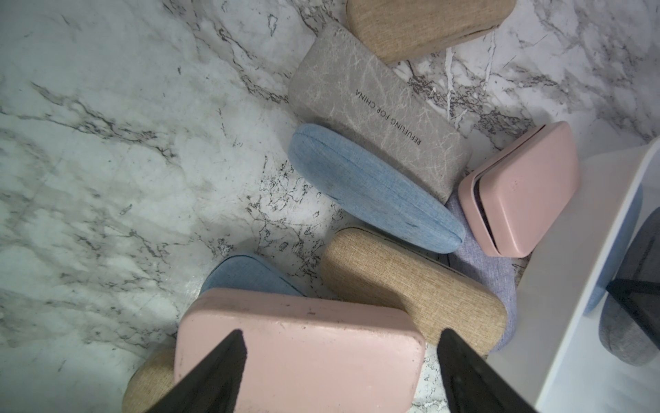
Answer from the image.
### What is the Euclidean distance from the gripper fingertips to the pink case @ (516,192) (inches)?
6.8 inches

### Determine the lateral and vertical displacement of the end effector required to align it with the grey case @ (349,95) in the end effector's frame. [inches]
right by 0.4 inches / up by 3.2 inches

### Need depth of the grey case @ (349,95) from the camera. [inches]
7.0 inches

